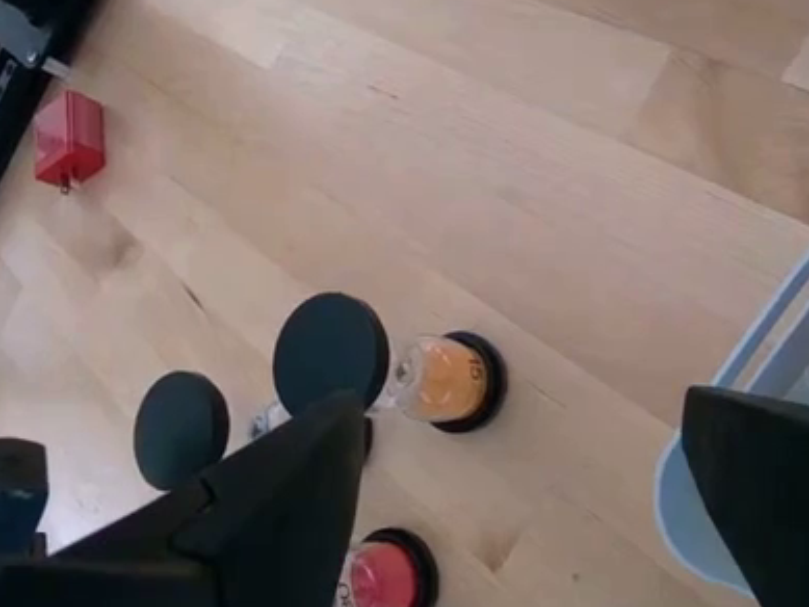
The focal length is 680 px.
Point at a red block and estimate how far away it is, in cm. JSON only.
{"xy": [67, 121], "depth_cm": 48.4}
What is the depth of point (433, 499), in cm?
31.0
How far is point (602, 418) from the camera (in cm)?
27.8
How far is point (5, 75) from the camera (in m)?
0.549
